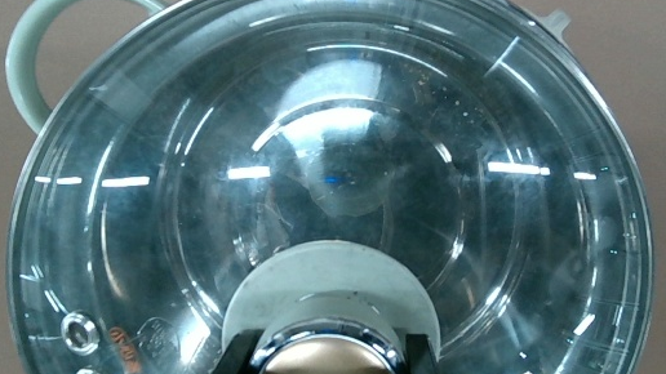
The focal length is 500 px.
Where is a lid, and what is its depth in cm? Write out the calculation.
Location: (393, 111)
Edge pixels: (16, 192), (644, 200)
Span in pixels = √((644 - 16)² + (200 - 192)²) = 628 px
Real span ≈ 23.7 cm
Depth = focal length · real span / span in pixels = 500 · 23.7 / 628 = 18.9 cm
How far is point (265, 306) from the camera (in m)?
0.15
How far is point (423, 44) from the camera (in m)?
0.19
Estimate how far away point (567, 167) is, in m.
0.20
